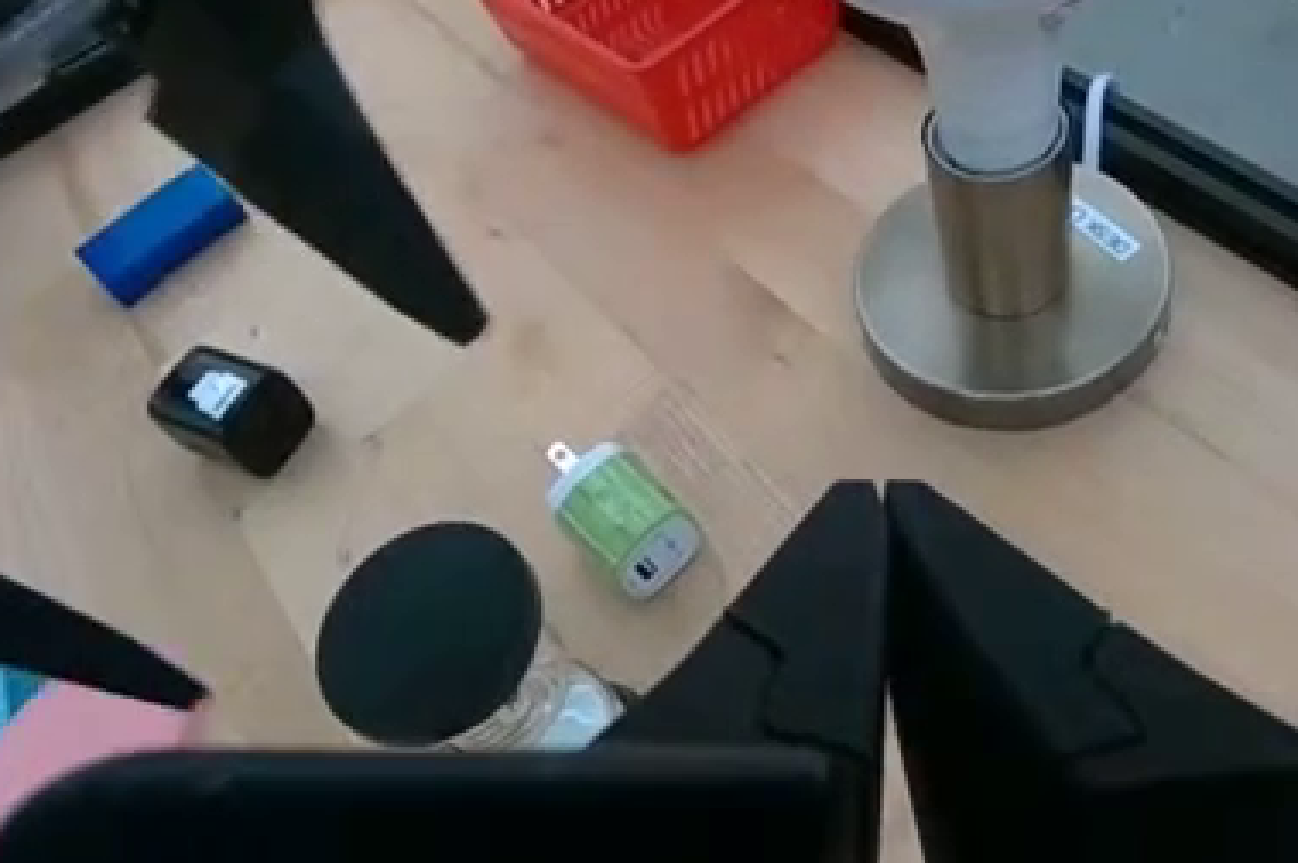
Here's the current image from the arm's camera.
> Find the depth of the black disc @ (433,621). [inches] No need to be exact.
9in
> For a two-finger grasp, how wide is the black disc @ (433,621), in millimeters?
45mm
